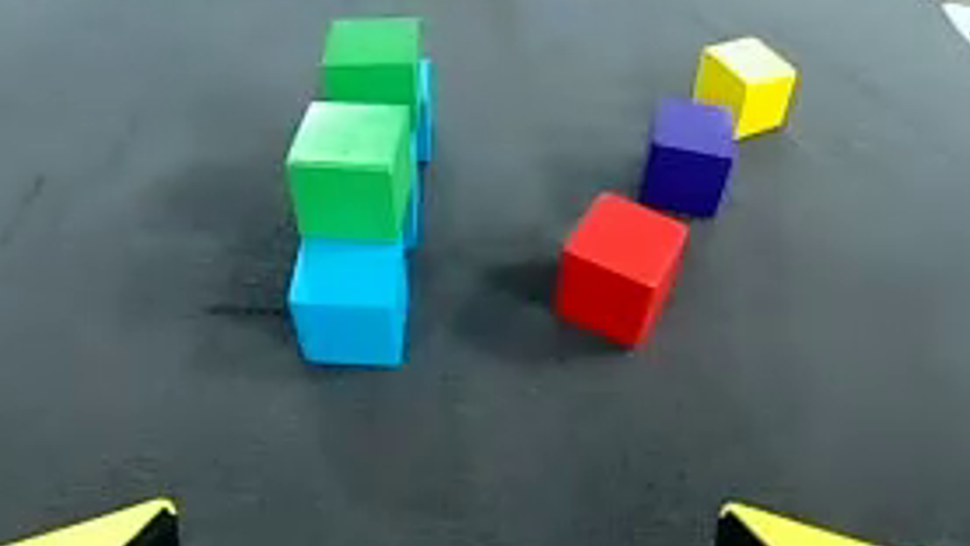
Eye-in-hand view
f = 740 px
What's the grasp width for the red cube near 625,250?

Something like 3.3 cm.

